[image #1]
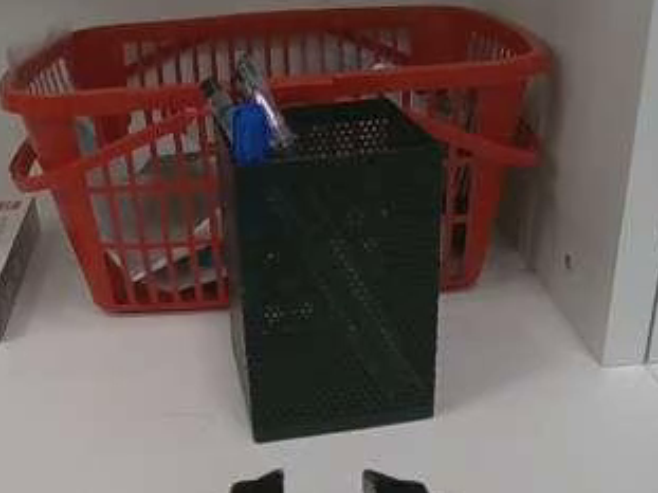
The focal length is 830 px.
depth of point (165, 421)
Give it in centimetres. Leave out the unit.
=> 32.6
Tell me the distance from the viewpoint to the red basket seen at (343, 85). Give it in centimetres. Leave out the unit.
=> 34.6
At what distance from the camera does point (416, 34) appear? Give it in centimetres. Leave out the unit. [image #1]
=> 51.5
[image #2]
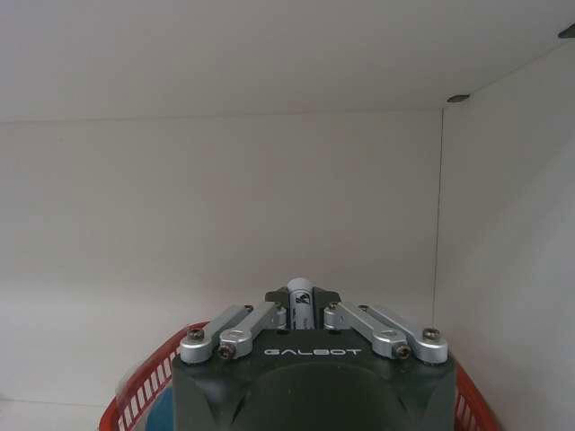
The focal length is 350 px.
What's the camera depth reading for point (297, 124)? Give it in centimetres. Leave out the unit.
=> 33.3
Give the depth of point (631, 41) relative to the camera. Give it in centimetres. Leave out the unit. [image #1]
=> 31.2
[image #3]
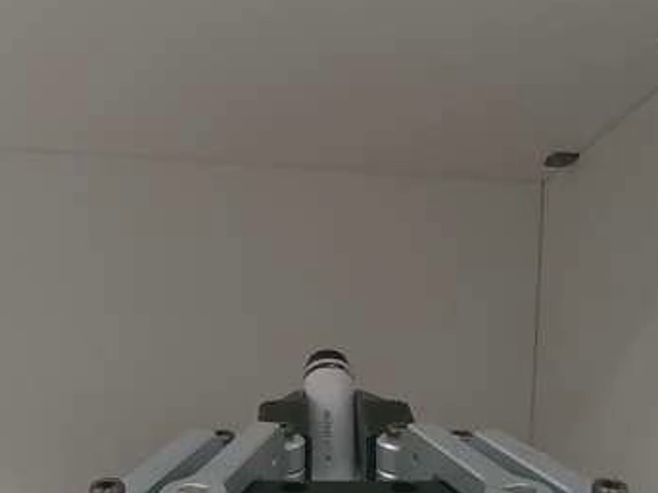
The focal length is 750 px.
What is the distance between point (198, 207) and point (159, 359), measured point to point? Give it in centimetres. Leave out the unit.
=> 8.0
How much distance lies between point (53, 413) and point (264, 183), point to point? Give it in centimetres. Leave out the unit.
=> 16.0
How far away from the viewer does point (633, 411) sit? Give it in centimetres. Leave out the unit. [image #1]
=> 32.4
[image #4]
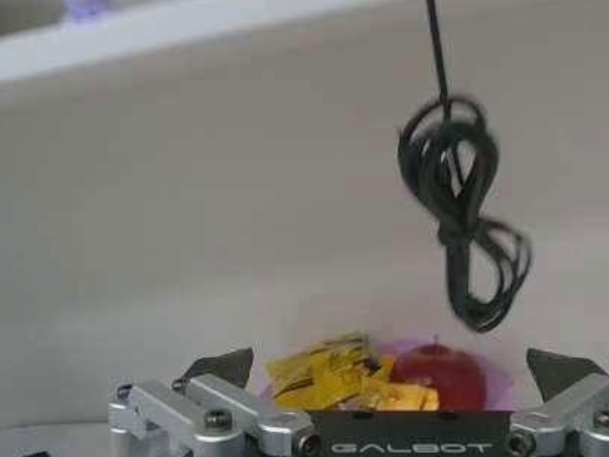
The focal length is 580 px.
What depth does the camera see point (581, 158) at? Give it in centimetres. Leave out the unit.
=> 47.6
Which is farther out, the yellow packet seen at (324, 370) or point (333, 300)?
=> point (333, 300)
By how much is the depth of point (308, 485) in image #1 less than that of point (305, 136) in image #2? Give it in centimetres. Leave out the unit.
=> 4.5
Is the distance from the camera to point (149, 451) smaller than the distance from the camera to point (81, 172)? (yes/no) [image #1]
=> Yes
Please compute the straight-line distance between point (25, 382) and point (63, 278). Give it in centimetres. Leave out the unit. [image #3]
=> 5.7
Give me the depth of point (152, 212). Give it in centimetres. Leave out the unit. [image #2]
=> 36.4
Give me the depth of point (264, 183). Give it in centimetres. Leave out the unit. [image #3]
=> 38.7
